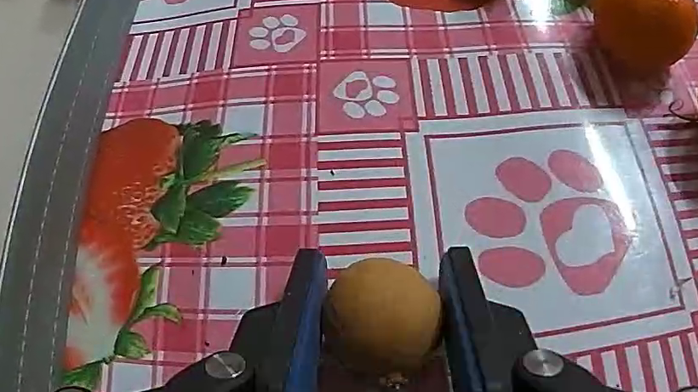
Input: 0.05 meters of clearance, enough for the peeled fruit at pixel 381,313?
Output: Yep
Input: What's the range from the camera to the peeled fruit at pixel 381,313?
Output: The peeled fruit at pixel 381,313 has a depth from the camera of 0.096 meters.
